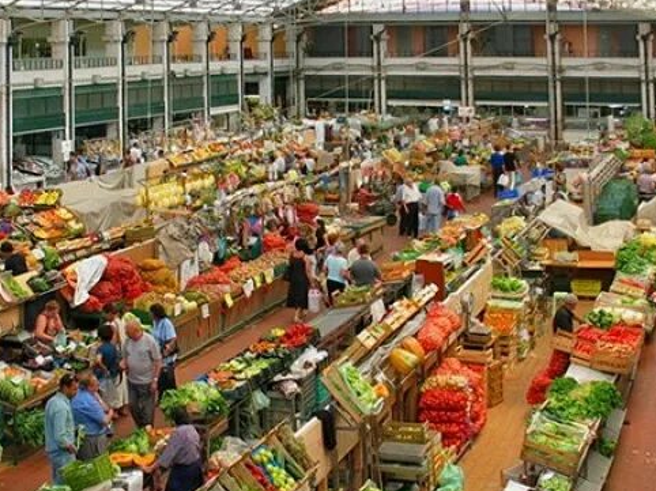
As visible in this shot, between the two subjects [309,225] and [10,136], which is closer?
[309,225]

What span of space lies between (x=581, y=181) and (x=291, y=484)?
16.0 meters

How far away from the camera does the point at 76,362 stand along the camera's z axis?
11.5 meters

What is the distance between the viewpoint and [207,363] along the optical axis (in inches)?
536

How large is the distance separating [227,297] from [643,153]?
17.6m

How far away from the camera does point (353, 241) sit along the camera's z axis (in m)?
19.1

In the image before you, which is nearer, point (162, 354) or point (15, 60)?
point (162, 354)

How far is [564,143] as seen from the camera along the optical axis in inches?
1419

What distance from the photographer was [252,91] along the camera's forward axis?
4198 cm

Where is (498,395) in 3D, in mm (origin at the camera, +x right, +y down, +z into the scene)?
(1751, 1540, 12085)

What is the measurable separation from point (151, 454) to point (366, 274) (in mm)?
6213

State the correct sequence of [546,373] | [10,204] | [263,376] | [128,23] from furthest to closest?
[128,23] → [10,204] → [546,373] → [263,376]

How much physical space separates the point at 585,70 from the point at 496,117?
3.37 meters

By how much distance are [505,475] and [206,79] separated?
29.3 meters

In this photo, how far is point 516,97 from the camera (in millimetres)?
41190

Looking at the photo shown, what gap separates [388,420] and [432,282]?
414cm

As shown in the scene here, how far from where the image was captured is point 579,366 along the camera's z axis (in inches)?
463

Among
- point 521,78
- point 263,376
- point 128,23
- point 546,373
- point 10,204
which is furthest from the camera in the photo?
point 521,78

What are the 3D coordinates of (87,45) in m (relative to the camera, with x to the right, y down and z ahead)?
(-7.11, -5.92, 34.37)

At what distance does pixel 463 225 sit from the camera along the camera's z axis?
17.9 m

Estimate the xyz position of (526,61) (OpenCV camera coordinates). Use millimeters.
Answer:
(6759, -6283, 40777)

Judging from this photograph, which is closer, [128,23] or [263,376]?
[263,376]

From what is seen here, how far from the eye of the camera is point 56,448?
28.5 ft
